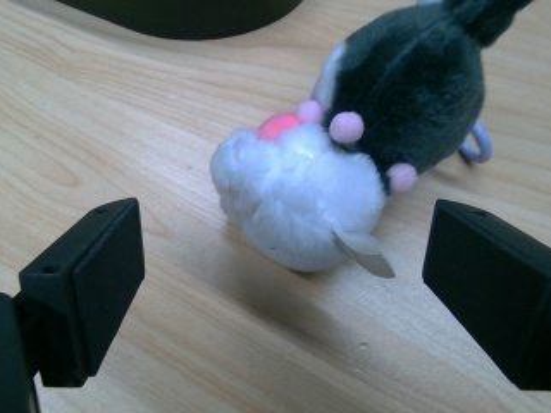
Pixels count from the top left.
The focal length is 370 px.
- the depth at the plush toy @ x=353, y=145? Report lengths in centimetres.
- 12.0 centimetres
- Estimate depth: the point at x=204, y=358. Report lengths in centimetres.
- 12.9 centimetres
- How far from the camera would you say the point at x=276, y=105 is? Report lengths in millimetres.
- 187 millimetres
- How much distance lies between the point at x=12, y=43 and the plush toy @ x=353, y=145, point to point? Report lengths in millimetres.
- 200 millimetres
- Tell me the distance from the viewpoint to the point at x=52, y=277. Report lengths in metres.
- 0.062 metres
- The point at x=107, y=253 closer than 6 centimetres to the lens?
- no
